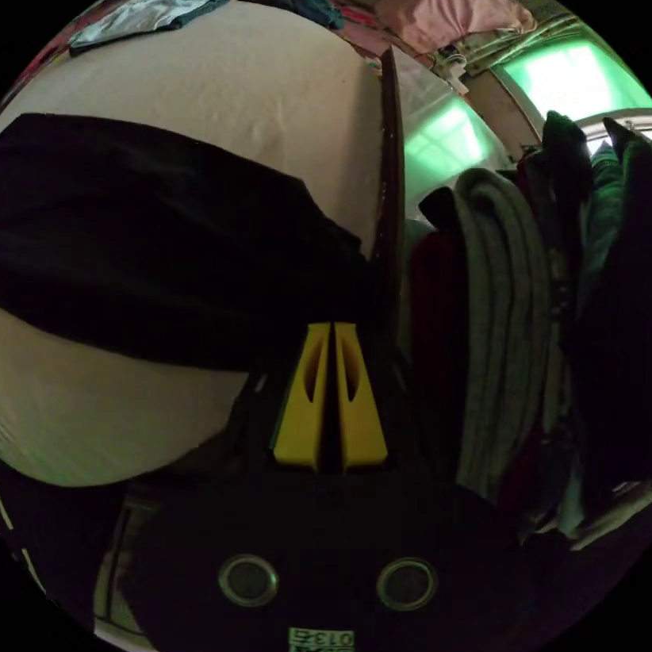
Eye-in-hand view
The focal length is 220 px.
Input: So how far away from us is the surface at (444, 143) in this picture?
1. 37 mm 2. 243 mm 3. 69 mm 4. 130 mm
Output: 2
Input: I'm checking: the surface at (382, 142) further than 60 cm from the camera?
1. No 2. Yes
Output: 1
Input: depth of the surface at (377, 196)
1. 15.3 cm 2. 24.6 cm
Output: 2
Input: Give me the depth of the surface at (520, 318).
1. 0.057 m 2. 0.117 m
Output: 2
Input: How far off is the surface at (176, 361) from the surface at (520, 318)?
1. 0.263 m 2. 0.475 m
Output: 1
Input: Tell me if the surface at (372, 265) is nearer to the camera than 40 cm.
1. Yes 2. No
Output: 1
